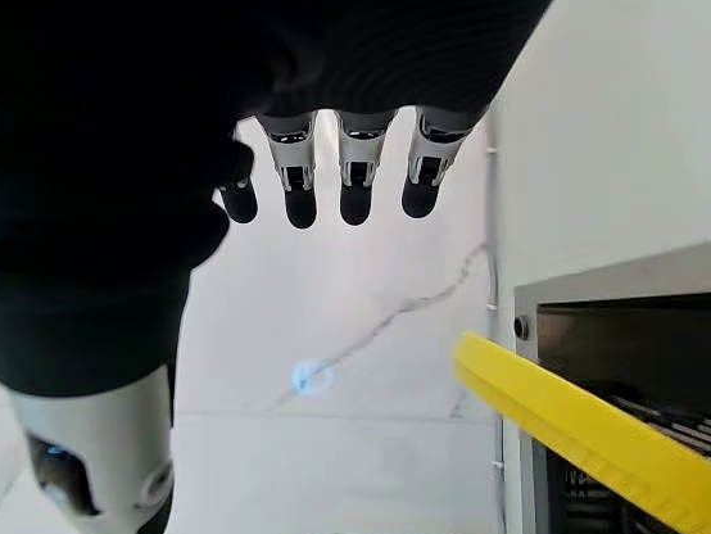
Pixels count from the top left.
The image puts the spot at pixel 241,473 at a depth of 576 mm.
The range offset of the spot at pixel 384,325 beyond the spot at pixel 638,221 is 301 mm.
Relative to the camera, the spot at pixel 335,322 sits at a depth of 582 mm.
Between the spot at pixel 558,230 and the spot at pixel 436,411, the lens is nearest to the spot at pixel 558,230.
